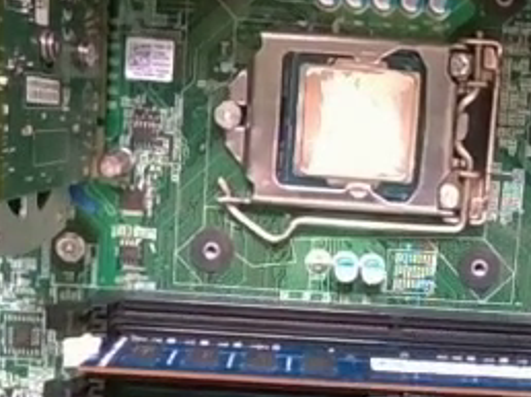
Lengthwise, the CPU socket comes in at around 3in.
